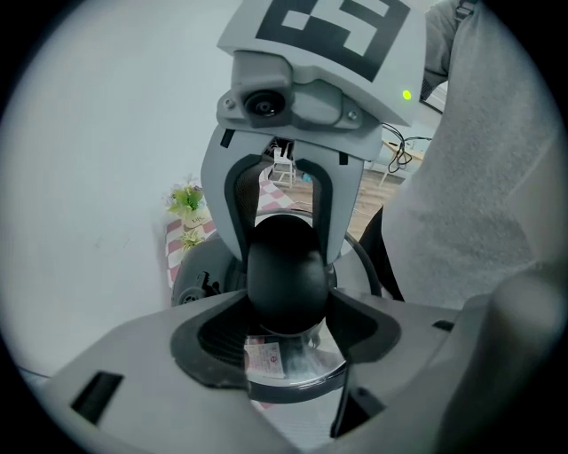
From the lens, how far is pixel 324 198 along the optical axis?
0.085 metres

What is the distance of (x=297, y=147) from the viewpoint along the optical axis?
0.226ft

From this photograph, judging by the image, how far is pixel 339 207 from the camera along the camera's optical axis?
0.280 feet

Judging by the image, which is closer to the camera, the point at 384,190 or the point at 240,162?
the point at 240,162

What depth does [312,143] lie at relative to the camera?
0.067 meters

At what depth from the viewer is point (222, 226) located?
9.5cm

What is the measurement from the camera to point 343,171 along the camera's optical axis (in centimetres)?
7.4

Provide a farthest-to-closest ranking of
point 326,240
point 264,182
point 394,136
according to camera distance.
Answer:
point 394,136 > point 264,182 > point 326,240

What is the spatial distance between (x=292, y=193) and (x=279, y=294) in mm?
1853

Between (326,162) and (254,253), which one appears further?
(254,253)

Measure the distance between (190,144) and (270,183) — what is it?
0.454 m

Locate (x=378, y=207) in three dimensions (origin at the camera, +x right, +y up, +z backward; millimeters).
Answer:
(1541, 289, -1927)

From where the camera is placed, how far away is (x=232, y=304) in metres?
0.080

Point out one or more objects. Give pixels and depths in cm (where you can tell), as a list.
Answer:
- rounded black side handle (287, 271): 10.5 cm
- steel pot wall (288, 367)

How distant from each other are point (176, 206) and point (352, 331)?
21.62 inches

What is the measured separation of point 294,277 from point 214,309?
6.2cm

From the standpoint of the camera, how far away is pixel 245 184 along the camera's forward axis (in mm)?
94

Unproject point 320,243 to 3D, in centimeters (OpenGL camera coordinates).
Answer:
(3.0, -1.6, -10.8)
